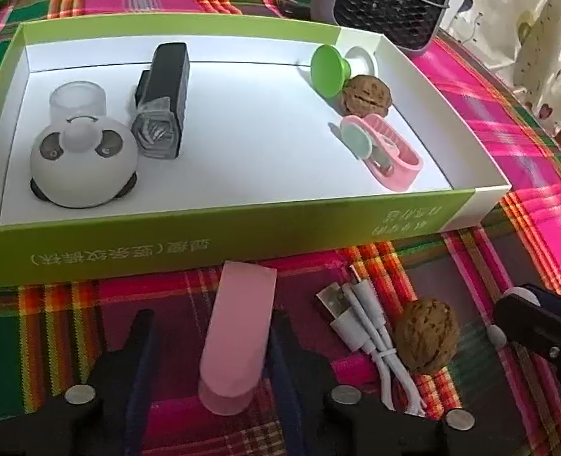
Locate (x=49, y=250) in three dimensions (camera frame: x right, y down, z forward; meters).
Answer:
(-0.069, 0.007, 0.101)

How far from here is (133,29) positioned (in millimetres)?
185

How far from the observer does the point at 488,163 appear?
0.621 ft

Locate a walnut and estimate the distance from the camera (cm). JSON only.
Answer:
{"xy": [426, 335], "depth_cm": 12.9}

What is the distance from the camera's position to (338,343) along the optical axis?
14.0 cm

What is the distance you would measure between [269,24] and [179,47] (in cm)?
6.7

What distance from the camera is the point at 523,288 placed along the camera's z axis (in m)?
0.162

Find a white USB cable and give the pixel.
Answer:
(362, 323)

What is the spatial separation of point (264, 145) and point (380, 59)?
13.2 centimetres

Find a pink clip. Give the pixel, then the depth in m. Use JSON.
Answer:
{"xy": [384, 152], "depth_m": 0.190}

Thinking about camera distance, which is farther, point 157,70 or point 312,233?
point 157,70

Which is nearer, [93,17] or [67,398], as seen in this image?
[67,398]

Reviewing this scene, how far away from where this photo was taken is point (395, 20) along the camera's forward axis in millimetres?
276

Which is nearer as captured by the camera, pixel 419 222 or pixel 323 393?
pixel 323 393

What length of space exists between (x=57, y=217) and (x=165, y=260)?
0.165 ft

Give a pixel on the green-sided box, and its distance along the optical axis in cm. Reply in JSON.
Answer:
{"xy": [212, 245], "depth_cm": 12.8}

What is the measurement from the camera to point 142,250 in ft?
0.382

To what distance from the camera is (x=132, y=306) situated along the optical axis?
12.5cm

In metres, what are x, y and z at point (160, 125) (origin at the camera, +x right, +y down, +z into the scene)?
(-0.049, -0.043, 0.151)

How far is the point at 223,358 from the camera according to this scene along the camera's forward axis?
0.107m

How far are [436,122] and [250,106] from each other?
0.378 ft
